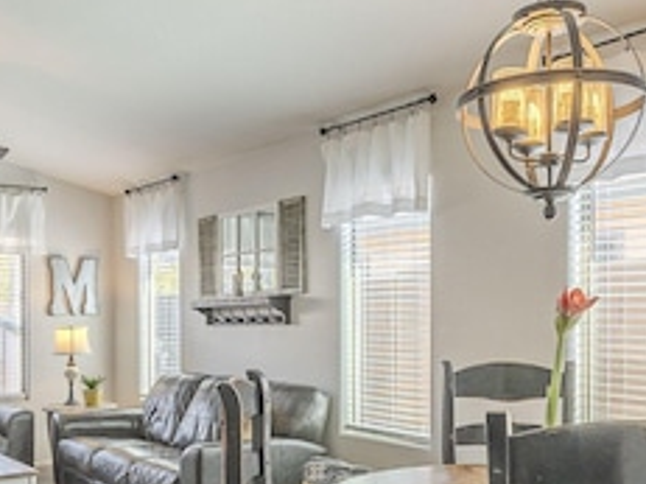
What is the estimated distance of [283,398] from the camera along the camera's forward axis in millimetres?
4958

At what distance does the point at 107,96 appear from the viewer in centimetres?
504

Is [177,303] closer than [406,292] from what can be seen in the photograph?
No

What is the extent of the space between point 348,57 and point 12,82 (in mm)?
2259

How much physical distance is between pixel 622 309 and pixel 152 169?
4.15m

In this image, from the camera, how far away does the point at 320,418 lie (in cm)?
477

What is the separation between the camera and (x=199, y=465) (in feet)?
13.7

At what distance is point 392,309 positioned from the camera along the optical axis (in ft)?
14.9

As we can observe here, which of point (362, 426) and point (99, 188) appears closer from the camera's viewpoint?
point (362, 426)

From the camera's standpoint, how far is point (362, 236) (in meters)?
4.79

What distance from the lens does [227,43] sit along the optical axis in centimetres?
411

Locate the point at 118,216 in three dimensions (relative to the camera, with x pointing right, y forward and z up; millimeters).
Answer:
(-1889, 7404, 202)

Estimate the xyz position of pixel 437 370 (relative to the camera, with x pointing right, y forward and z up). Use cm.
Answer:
(59, 411, -68)

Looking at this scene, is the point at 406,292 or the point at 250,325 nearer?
the point at 406,292

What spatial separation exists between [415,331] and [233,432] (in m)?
2.58

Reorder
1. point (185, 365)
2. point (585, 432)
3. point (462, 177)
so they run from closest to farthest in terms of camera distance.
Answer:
point (585, 432)
point (462, 177)
point (185, 365)

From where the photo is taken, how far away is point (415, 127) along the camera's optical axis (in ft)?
14.0

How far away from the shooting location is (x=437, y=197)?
422cm

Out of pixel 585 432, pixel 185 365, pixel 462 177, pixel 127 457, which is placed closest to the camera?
pixel 585 432

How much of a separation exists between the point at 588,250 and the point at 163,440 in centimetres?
324

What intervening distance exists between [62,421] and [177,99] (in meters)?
2.51

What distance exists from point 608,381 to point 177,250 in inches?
153

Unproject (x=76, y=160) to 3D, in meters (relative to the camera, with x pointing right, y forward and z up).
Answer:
(-1.99, 6.53, 0.63)
